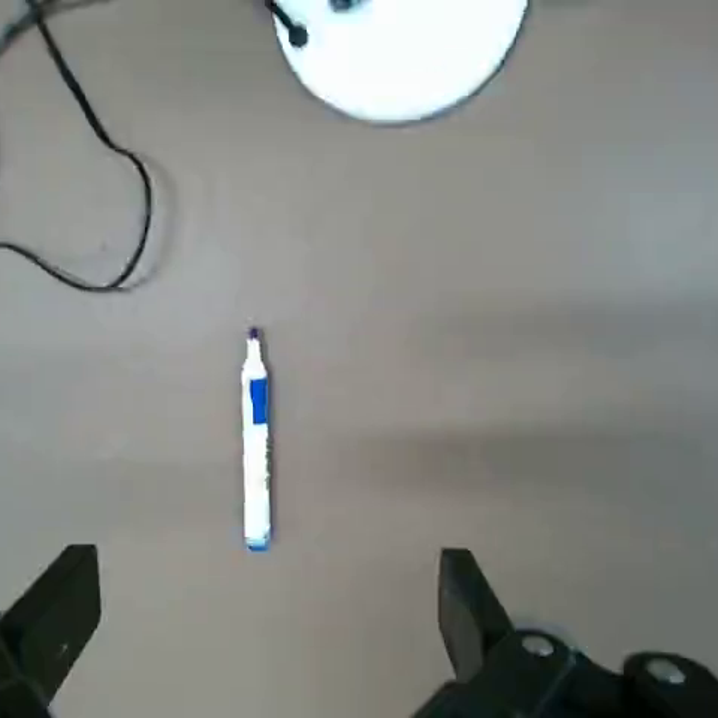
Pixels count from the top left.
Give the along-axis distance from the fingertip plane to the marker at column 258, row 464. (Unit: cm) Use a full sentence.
Depth-wise, along the approach, the marker at column 258, row 464 lies in front of the fingers by 19.7 centimeters.

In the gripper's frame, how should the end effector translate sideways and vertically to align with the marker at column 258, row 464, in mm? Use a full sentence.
The in-plane displacement from the gripper axis to the marker at column 258, row 464 amounts to 23 millimeters to the left and 34 millimeters down.

